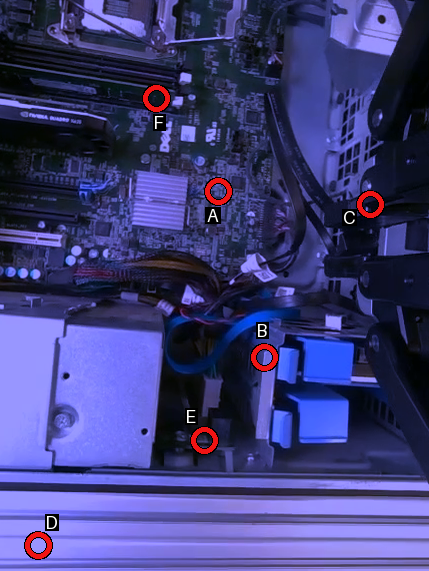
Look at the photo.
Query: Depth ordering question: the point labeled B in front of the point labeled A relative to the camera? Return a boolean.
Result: true
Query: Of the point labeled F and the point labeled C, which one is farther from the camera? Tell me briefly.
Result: Probably the point labeled F.
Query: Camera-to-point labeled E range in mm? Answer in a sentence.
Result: The point labeled E sits about 210 millimetres away.
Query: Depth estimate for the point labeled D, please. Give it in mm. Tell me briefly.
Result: Estimated at 333 millimetres.
